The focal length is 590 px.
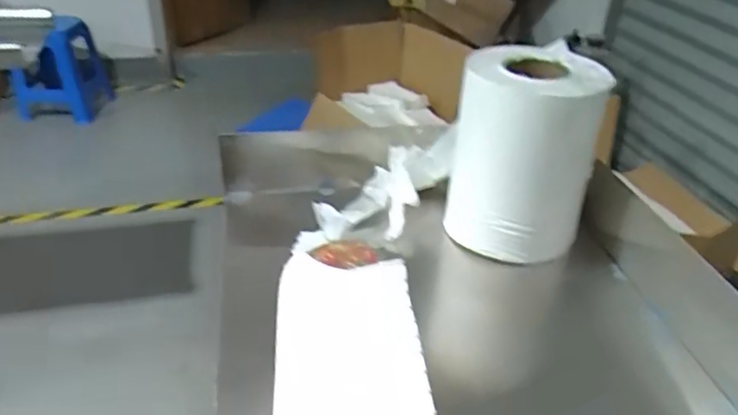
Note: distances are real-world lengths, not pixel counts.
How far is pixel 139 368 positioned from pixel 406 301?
5.328 feet

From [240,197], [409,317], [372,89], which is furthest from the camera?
[372,89]

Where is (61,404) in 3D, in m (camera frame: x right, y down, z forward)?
(-0.950, 0.609, 1.822)

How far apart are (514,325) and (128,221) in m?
2.042

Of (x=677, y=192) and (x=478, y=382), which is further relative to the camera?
(x=677, y=192)

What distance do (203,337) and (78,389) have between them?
0.403 metres

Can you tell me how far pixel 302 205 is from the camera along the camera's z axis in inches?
32.53

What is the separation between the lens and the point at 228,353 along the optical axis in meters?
1.955

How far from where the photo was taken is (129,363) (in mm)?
1874

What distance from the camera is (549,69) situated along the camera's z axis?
73.8 centimetres

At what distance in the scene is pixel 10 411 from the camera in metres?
1.798

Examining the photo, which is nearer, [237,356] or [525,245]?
[525,245]

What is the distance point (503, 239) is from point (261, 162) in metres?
0.486

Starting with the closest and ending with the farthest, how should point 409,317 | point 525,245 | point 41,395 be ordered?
point 409,317, point 525,245, point 41,395

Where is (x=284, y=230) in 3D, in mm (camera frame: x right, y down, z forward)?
(-120, 32, 836)

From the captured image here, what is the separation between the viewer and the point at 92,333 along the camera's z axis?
187.5 cm

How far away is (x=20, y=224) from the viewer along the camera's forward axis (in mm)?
2363

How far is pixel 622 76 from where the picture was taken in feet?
7.496

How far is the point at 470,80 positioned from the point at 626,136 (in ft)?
6.603

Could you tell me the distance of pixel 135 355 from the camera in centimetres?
188.6

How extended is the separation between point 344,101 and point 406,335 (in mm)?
2246

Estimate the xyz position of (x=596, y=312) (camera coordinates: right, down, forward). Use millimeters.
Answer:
(287, 133, 745)

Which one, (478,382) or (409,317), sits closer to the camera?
(409,317)
